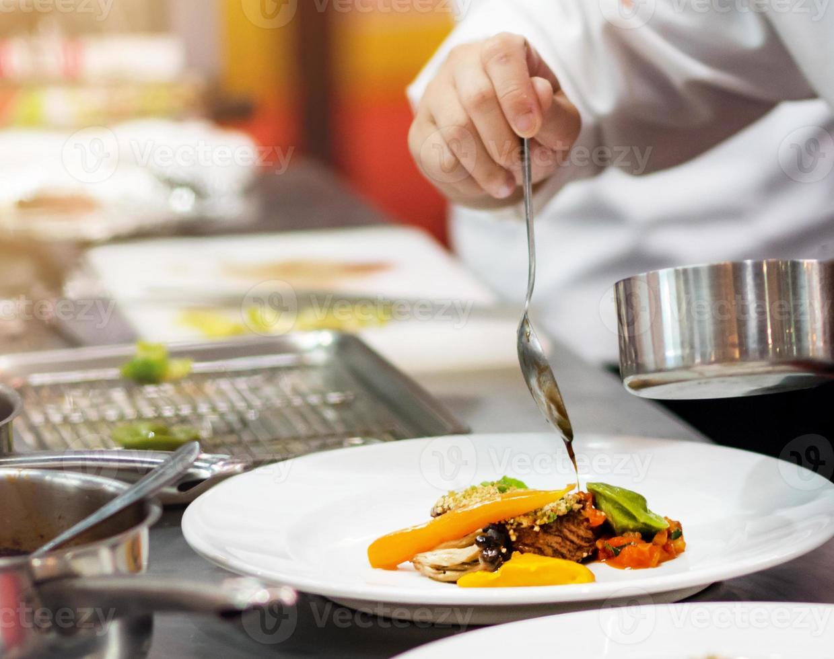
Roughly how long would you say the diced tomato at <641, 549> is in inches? 1.5 inches.
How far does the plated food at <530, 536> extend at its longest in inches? 5.4 inches.
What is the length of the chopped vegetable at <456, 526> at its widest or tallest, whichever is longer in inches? 3.8 inches.
